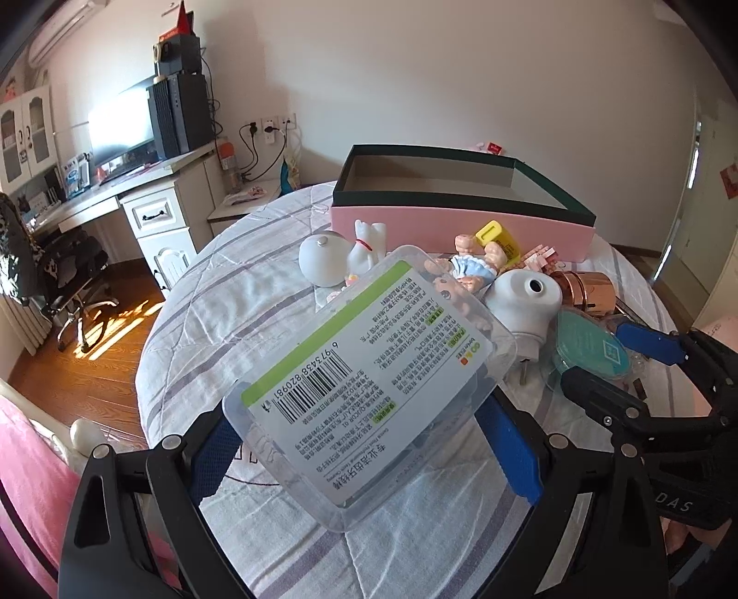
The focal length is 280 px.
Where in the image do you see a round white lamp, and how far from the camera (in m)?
(323, 258), 0.203 m

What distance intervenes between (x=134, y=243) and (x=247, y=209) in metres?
1.195

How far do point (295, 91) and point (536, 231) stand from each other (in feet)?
4.371

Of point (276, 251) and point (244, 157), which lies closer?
point (276, 251)

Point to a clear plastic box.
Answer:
[369,378]

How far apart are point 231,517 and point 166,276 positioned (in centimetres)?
126.9

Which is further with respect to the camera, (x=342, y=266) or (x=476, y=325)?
(x=342, y=266)

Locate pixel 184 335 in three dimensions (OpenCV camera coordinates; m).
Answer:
(-0.135, 0.025, 0.184)

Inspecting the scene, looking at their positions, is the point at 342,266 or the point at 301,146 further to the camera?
the point at 301,146

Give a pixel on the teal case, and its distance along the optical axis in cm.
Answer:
[590,350], 13.3 cm

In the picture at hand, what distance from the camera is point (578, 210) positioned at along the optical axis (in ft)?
0.816

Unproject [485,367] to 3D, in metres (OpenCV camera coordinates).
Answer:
(0.041, 0.022, 0.087)

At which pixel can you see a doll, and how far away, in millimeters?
(470, 267), 174 millimeters

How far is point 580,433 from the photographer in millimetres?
118

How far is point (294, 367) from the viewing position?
82 millimetres

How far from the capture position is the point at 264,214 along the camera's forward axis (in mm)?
339

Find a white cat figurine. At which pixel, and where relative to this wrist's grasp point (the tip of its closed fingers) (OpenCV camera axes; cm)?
(369, 244), offset (0.5, -7.7, 6.9)

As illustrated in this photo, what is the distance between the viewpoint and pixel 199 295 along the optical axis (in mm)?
218

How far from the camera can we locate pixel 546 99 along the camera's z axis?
103.8 cm

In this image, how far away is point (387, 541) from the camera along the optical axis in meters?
0.091

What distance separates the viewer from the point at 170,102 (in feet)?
2.385

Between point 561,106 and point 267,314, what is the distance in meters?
1.903
